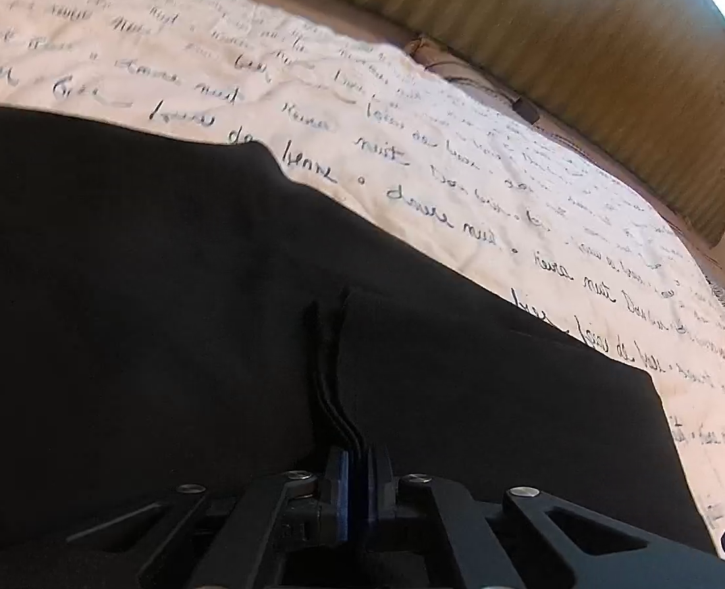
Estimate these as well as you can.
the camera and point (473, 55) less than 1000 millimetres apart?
no
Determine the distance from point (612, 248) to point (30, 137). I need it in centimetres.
about 54.8 centimetres
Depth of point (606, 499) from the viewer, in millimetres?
about 191 millimetres
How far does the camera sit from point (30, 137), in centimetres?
about 17.6 centimetres
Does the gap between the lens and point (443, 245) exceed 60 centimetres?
no
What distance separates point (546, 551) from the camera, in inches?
about 2.7 inches
